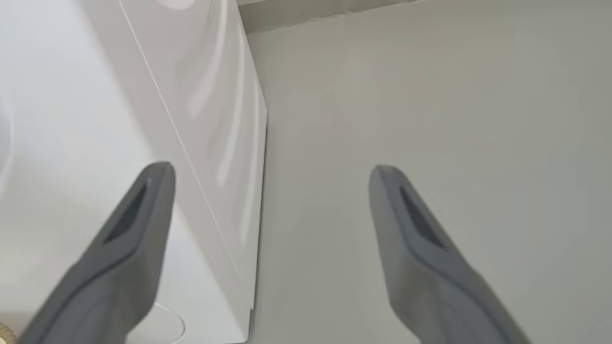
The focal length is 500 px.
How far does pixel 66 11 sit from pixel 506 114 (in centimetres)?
61.8

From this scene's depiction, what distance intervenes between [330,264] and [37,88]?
0.386 meters

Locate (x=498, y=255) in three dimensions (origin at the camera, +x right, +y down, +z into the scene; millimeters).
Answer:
(200, 85, 553)

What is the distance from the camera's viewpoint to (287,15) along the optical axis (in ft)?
3.217

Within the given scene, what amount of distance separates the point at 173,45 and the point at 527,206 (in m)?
0.435

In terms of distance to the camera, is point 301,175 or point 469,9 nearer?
point 301,175

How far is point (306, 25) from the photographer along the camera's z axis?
41.08 inches

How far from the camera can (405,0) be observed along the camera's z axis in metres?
0.991

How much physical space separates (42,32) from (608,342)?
0.513 meters

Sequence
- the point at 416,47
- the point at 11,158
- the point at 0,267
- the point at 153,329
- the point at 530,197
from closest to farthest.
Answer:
the point at 11,158
the point at 0,267
the point at 153,329
the point at 530,197
the point at 416,47

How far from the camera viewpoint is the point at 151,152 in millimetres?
334

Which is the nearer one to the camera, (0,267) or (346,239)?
(0,267)

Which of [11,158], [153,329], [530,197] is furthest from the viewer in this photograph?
[530,197]

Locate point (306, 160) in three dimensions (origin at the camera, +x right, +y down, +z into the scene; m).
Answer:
(0.001, -0.017, 0.722)

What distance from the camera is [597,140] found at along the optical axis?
2.113 ft

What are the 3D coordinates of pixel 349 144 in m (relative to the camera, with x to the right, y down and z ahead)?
(0.064, -0.041, 0.732)

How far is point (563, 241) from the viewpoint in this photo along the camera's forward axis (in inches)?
21.69

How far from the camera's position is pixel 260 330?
0.539m

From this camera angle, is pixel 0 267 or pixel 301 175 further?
pixel 301 175

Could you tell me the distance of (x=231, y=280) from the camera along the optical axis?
479 mm

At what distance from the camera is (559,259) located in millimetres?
536

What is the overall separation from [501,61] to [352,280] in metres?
0.470

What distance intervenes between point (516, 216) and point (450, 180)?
0.089 meters
